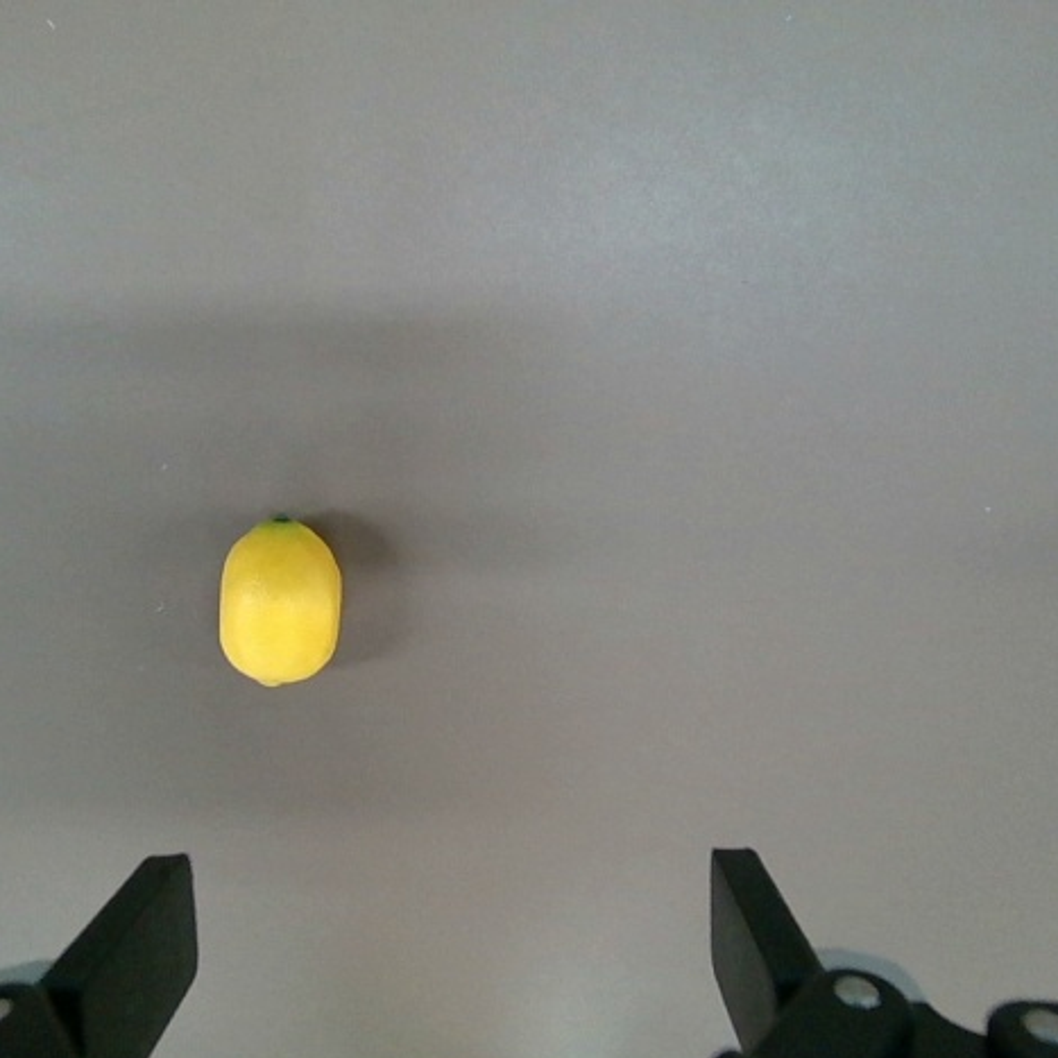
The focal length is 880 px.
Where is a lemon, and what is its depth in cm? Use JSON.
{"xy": [282, 590], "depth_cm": 43.2}
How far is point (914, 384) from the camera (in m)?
0.450
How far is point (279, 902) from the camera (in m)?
0.560
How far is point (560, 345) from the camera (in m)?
0.448
